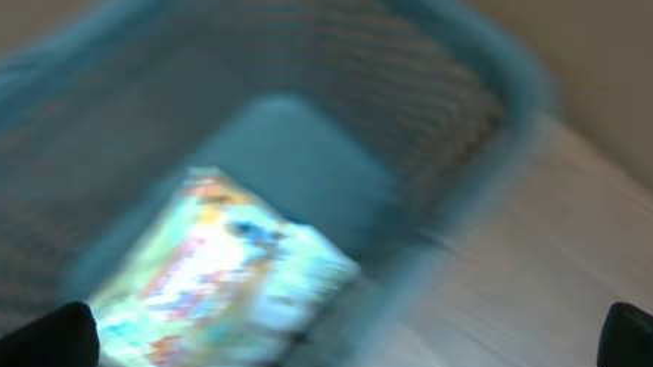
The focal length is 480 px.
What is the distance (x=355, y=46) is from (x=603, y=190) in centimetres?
41.7

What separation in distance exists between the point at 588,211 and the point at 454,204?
403 millimetres

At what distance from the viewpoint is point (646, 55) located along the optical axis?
0.538 metres

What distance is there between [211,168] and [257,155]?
5.6 centimetres

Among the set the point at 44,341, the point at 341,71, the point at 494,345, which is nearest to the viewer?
the point at 44,341

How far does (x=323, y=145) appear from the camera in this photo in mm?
593

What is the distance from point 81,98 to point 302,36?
234mm

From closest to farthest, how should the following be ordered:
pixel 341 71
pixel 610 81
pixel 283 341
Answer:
pixel 283 341
pixel 341 71
pixel 610 81

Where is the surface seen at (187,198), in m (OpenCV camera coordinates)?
(-0.151, 0.016, 0.528)

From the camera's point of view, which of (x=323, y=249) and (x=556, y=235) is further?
(x=556, y=235)

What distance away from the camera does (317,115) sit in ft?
1.976

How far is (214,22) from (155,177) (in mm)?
191

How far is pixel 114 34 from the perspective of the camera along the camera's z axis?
351 millimetres

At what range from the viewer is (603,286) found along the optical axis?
0.594 meters

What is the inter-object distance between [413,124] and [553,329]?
0.306 metres

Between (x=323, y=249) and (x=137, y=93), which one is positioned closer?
(x=137, y=93)

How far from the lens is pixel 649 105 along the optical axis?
58.0 centimetres

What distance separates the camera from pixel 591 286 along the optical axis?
1.945ft

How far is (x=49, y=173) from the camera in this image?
39.8 centimetres

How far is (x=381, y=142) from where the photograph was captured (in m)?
0.561

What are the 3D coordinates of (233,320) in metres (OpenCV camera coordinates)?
(-0.092, 0.136, 0.484)

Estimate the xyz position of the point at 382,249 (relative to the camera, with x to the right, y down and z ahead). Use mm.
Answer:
(61, 72, 525)

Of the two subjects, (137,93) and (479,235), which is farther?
(479,235)
